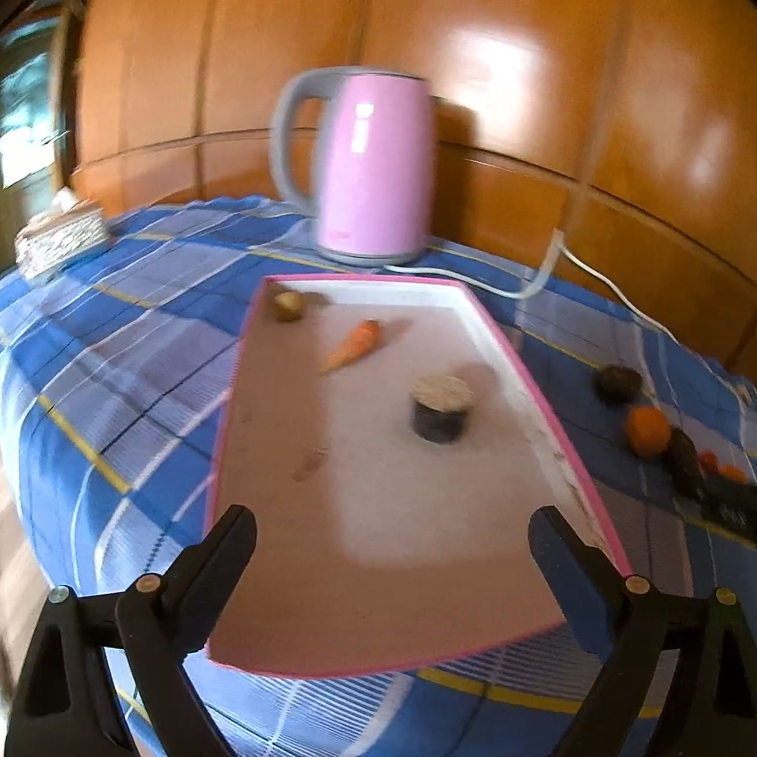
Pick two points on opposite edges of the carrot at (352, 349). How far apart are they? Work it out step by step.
Real size ~ 5.6 cm
Opposite edges: (325, 374), (381, 324)
Apparent size = sqrt((381 - 325)**2 + (374 - 324)**2) = 75 px
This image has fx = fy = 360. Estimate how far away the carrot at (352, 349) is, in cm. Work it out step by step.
Depth = focal length * real size / apparent size = 360 * 5.6 / 75 = 26.9 cm
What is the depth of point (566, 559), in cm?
8.0
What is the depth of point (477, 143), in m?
0.409
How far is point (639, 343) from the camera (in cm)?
38.1
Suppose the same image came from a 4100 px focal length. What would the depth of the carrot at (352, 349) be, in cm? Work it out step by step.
Depth = focal length * real size / apparent size = 4100 * 5.6 / 75 = 306.1 cm
